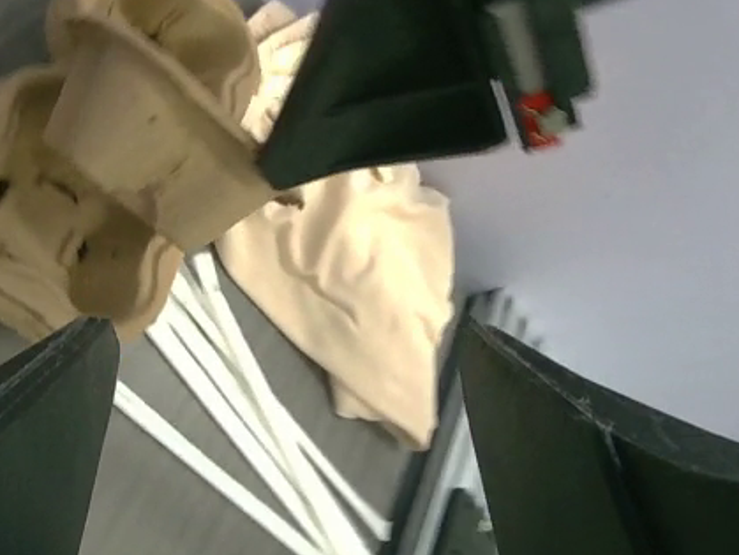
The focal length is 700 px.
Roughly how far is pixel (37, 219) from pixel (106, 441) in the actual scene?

11.2 cm

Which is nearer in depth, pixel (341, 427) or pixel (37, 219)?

Pixel (37, 219)

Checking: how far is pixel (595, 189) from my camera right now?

58.5 cm

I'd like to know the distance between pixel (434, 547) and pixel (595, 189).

30.9 cm

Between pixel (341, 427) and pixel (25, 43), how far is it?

29.8 cm

